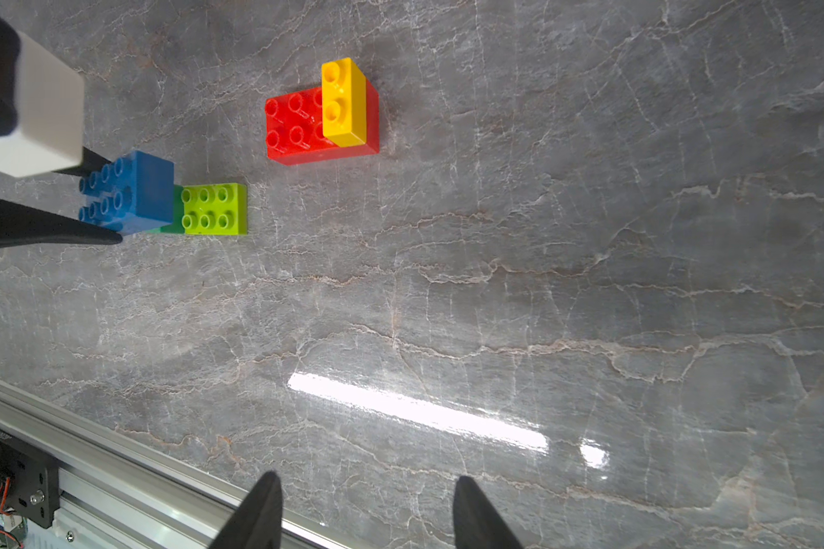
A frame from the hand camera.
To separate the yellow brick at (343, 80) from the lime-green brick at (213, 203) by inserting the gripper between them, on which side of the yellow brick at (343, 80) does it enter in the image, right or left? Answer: Left.
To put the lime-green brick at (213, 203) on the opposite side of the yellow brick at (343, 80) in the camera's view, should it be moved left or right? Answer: Right.
